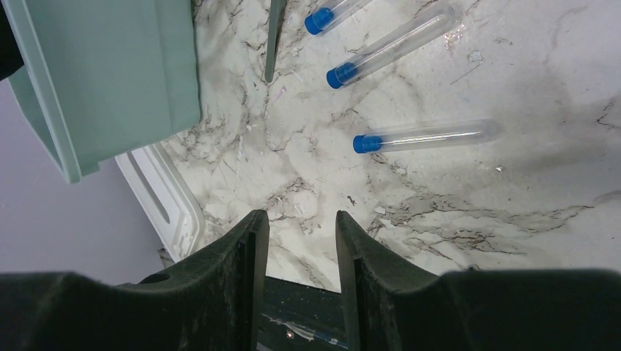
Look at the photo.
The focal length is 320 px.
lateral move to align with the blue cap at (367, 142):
Right 42 mm.
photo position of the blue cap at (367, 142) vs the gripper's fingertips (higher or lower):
Higher.
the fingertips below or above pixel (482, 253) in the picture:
Above.
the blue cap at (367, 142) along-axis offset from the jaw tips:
70 mm.
